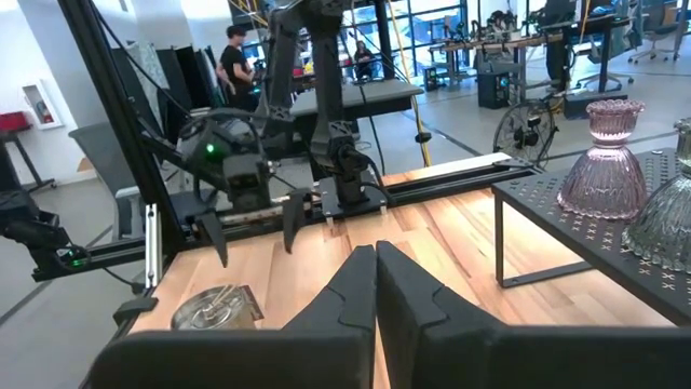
From the camera, how far is pixel (547, 18)? Reply in plain English.
It's about 3.92 m away.
Work out which of pixel (173, 224) and pixel (68, 354) is closer to the camera. Reply in plain English.
It looks like pixel (173, 224) is nearer.
How far is pixel (103, 302) from me, looking through this camera? Reply in plain English.
Pixel (103, 302) sits about 2.21 m away.
Say how far pixel (246, 179) is from pixel (68, 354). Reply in plain English.
My estimate is 2.03 m.
Depth estimate for pixel (246, 179), please. Reply in plain English.
It's about 0.48 m away.
Give me the direct distance from pixel (422, 195) to pixel (173, 224). Reply in plain English.
It comes to 0.49 m.
